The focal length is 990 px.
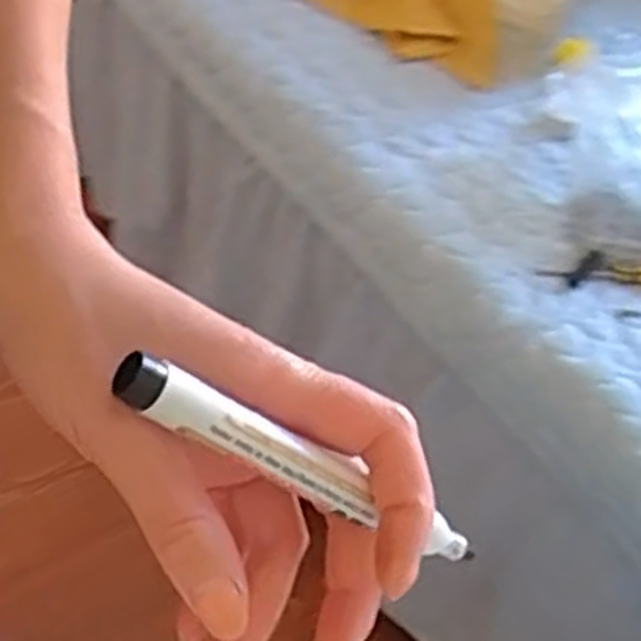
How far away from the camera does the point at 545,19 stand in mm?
1125

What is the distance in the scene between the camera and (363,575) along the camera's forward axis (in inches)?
10.99

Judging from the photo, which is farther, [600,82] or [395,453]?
[600,82]

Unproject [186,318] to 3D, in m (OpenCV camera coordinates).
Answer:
(-0.036, 0.000, 0.260)

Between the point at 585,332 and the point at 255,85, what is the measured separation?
15.56 inches

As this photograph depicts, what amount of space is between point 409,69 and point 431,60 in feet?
0.098

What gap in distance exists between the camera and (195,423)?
243mm

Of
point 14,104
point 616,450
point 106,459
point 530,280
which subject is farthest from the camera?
point 530,280

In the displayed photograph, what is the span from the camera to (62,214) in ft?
0.877

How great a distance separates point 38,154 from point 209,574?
0.124 metres

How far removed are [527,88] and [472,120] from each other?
7.0 centimetres

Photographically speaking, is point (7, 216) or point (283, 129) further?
point (283, 129)

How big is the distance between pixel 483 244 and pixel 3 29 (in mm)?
646

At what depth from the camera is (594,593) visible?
789 millimetres

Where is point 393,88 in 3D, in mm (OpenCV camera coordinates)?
(69, -229, 1018)

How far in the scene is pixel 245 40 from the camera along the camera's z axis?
1030 millimetres

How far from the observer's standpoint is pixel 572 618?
80.0 centimetres

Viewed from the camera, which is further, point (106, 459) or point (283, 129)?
point (283, 129)

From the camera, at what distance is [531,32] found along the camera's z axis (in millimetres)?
1116

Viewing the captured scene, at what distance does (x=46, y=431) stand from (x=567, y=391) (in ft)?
1.925

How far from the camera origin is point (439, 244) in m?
0.879

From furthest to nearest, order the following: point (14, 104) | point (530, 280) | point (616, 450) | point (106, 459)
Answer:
point (530, 280)
point (616, 450)
point (14, 104)
point (106, 459)

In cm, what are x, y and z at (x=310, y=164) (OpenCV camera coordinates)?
(-1.2, -14.4, 93.3)
